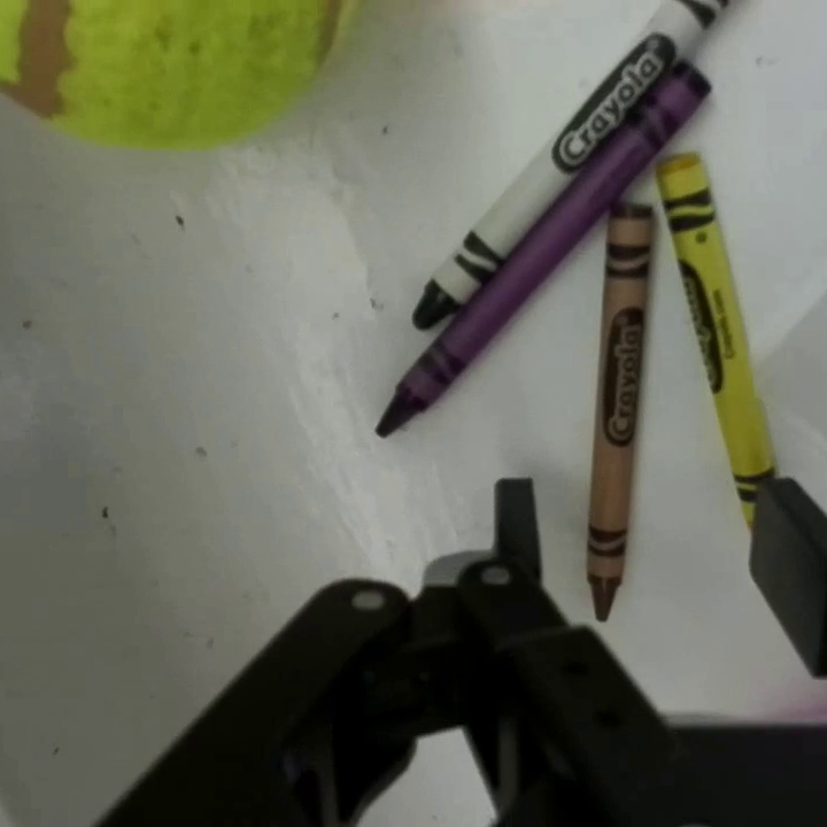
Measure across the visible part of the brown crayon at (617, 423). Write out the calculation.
Actual size: about 8.9 cm
Edge pixels: (604, 620), (632, 203)
Size in the image = sqrt((632 - 604)^2 + (620 - 203)^2) = 418 px
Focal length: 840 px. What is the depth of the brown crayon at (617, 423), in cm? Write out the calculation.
Depth = focal length * actual size / size in the image = 840 * 8.9 / 418 = 17.9 cm
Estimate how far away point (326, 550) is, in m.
0.18
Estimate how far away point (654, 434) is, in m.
0.18
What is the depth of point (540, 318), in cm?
16.8
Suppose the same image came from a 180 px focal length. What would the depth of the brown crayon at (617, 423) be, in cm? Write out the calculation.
Depth = focal length * actual size / size in the image = 180 * 8.9 / 418 = 3.8 cm
